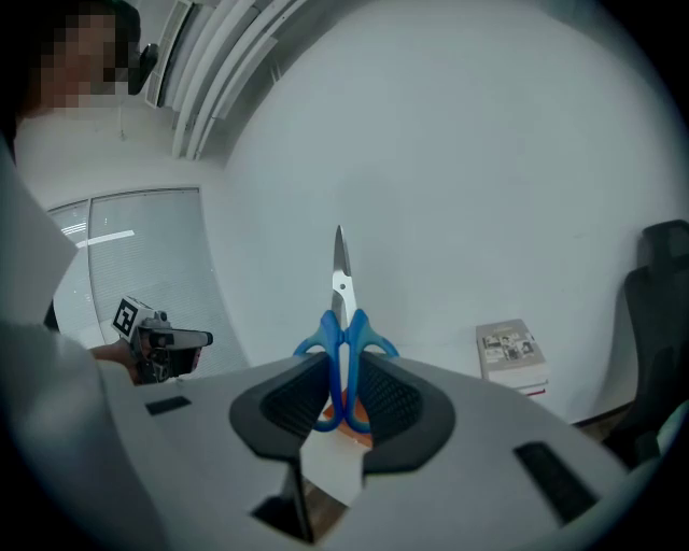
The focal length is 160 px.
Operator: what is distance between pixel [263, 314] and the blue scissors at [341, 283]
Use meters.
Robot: 1.267 metres
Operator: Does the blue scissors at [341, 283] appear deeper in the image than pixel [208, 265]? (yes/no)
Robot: no
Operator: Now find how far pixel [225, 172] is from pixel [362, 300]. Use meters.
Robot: 1.854 metres
